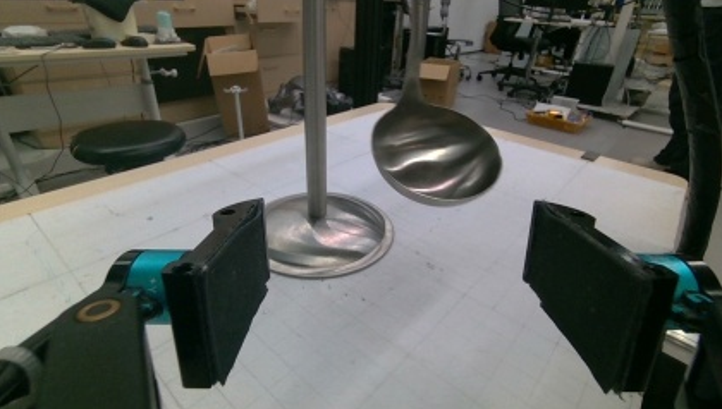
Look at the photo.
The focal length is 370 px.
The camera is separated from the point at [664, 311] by 6.4 centimetres.
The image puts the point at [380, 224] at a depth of 37.9 centimetres.
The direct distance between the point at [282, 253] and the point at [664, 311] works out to 29.5 centimetres.
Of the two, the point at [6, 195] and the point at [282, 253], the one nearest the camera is the point at [282, 253].
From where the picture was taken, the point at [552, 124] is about 262.3 centimetres away.
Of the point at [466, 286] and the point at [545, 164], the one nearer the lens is the point at [466, 286].
